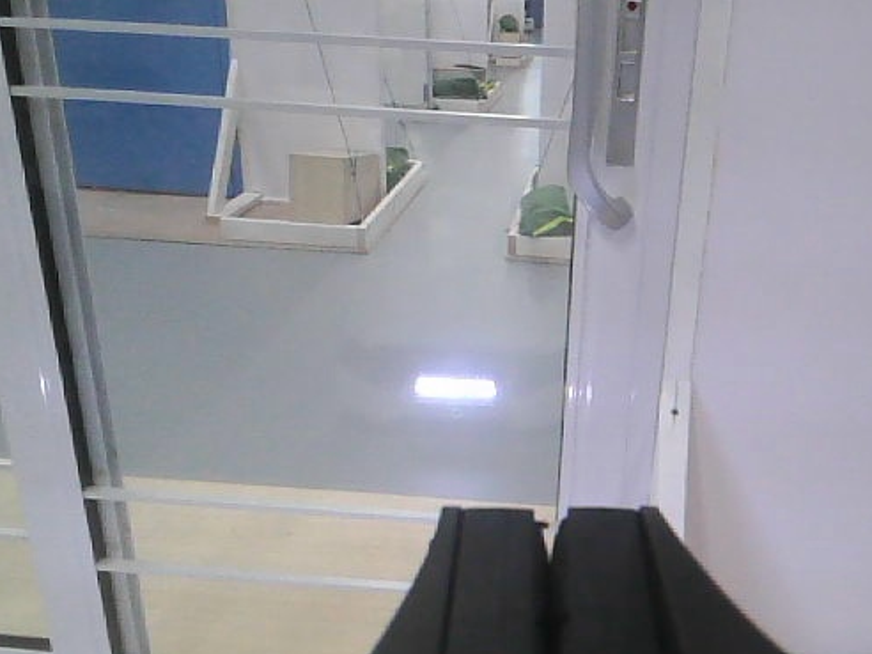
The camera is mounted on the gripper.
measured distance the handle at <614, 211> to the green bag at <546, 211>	3.6 inches
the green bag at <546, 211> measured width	2.1 inches
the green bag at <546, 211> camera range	37.7 inches
